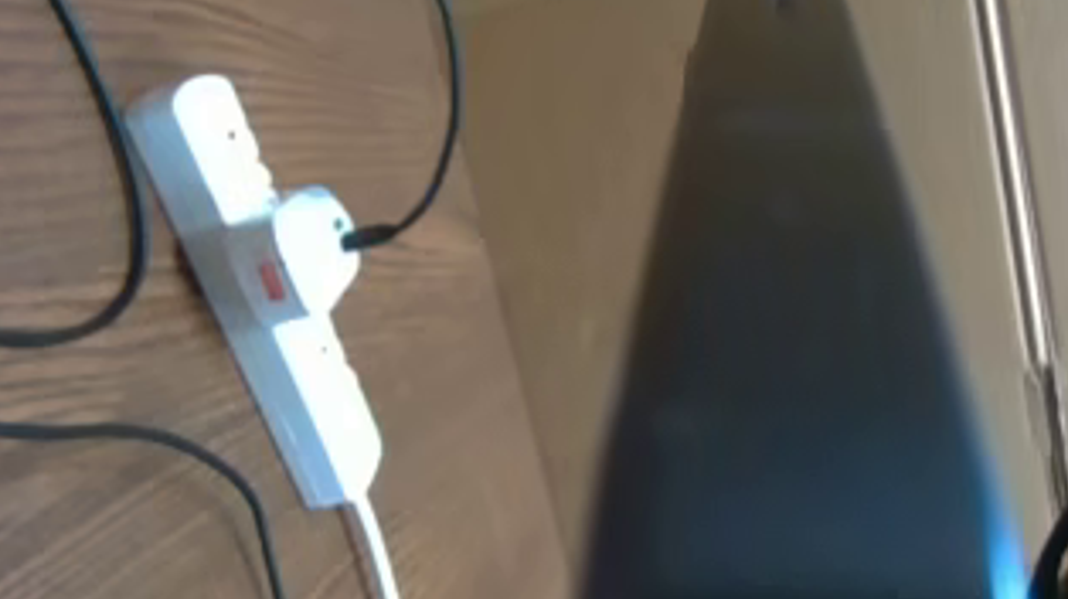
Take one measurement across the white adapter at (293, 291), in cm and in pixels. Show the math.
True span ≈ 20.2 cm
Endpoints: (192, 79), (377, 466)
Span in pixels = √((377 - 192)² + (466 - 79)²) = 429 px
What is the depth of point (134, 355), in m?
0.43
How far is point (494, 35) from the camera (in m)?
0.90
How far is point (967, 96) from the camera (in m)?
0.88
